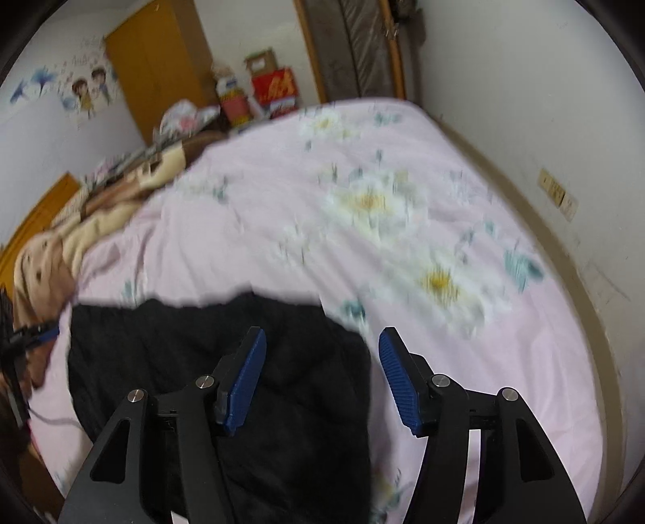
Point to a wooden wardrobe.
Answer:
(157, 69)

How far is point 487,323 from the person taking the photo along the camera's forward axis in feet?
0.729

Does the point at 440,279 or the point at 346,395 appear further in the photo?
the point at 440,279

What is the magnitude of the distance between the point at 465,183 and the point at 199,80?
227.0 cm

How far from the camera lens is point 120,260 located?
57.8 centimetres

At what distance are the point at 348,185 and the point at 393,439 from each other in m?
0.436

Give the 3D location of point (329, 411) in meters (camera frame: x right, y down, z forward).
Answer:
(0.007, 0.125, 0.196)

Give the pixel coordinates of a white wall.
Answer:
(524, 101)

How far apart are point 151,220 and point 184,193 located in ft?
0.554

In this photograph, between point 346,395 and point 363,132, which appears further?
point 363,132

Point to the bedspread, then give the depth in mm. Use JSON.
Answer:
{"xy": [403, 169], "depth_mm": 430}

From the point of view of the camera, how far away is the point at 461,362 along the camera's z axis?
21.4 centimetres

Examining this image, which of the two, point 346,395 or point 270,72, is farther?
point 270,72

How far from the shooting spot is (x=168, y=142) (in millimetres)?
1428

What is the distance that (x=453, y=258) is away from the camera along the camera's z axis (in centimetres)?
28.5

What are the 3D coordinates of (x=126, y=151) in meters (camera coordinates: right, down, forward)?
(-1.799, -1.109, 1.564)

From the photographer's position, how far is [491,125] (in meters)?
0.961

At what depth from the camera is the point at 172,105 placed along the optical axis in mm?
1563

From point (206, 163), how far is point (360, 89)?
2.279m

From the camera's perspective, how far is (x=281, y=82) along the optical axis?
1.823 meters
